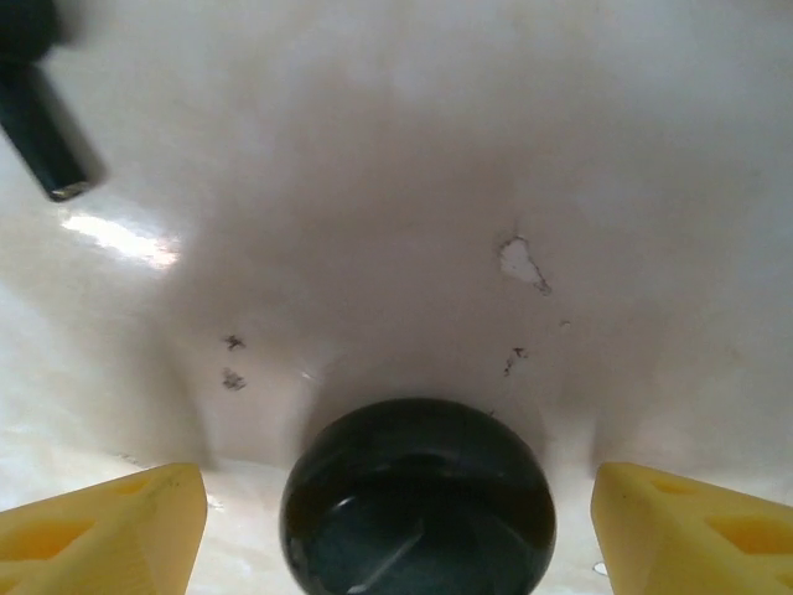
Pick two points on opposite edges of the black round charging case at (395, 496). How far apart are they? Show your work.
Actual size ~ 4.6 cm
Opposite edges: (283, 496), (550, 496)
Apparent size = 550 - 283 = 267 px
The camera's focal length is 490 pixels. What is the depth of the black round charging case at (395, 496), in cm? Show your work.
Depth = focal length * actual size / apparent size = 490 * 4.6 / 267 = 8.4 cm
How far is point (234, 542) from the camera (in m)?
0.109
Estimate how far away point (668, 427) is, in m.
0.093
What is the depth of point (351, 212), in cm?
7.6
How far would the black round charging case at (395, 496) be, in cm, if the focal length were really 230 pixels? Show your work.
Depth = focal length * actual size / apparent size = 230 * 4.6 / 267 = 4.0 cm
